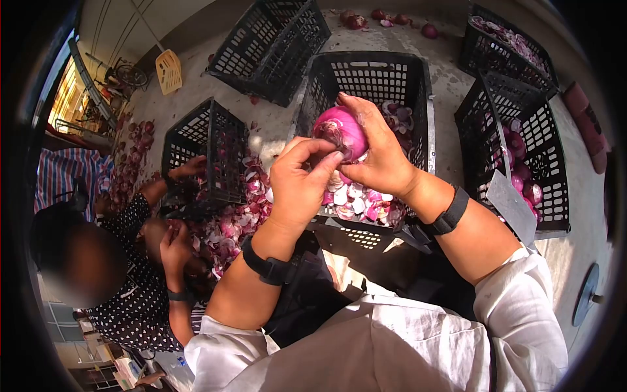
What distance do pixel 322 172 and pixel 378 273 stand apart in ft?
1.78

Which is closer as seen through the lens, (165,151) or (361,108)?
(361,108)

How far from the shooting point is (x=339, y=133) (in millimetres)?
219

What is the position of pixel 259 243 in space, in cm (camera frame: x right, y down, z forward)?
(-6.5, 5.6, 23.2)

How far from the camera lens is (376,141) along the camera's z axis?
21.0 centimetres

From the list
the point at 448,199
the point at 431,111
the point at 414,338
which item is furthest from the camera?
the point at 431,111

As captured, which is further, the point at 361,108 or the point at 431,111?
the point at 431,111

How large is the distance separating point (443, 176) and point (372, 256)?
1.267ft

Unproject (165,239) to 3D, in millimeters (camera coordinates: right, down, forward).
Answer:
(-344, 97, 364)

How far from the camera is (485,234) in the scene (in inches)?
6.95

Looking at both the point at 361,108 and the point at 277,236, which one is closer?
the point at 361,108

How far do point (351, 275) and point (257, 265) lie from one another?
19.99 inches

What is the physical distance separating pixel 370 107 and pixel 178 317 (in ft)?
1.83

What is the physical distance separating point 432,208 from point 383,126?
11.8 cm

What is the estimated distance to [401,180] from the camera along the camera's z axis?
227 millimetres

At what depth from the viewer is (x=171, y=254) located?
0.36 m

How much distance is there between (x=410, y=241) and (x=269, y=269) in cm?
20.1

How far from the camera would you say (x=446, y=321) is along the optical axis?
162mm

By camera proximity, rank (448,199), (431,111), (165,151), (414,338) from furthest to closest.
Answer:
(165,151) → (431,111) → (448,199) → (414,338)

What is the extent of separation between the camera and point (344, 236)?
681 millimetres

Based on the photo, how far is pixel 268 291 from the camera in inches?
9.42

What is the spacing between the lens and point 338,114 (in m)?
0.22

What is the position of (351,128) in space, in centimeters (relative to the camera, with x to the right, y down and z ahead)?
(4.3, -7.9, 21.6)
